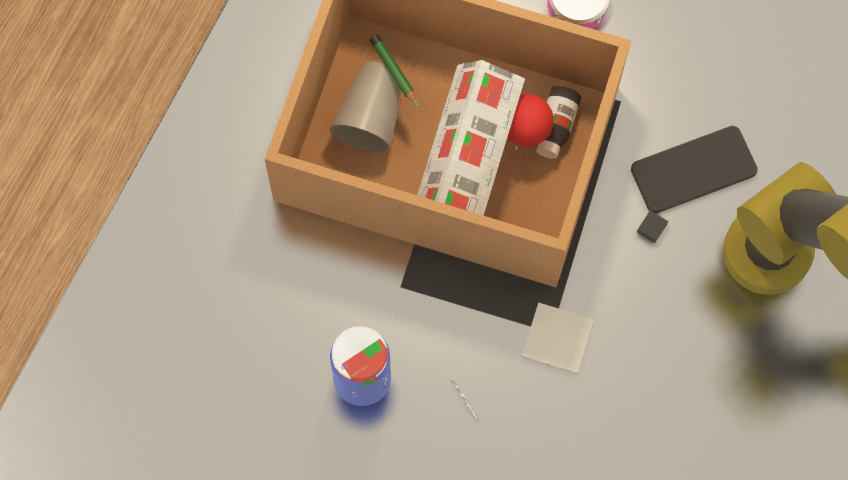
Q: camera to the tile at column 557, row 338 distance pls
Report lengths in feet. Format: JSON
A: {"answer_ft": 8.8}
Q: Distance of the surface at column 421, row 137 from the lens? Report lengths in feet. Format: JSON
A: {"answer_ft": 9.1}
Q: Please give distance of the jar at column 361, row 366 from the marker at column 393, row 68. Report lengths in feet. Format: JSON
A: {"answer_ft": 1.4}
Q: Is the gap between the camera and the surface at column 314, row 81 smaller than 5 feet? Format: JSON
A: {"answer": false}
